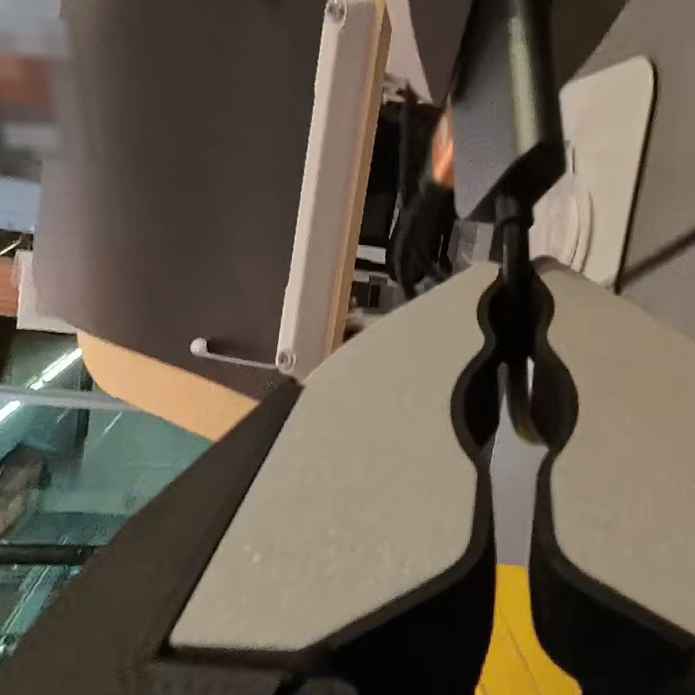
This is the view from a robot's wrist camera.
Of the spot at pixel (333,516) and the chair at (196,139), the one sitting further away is the chair at (196,139).
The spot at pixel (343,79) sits 376 mm from the camera.
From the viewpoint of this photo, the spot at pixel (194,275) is 486 mm away.
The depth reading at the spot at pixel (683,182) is 322 mm.
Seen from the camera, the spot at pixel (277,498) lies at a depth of 83 mm.
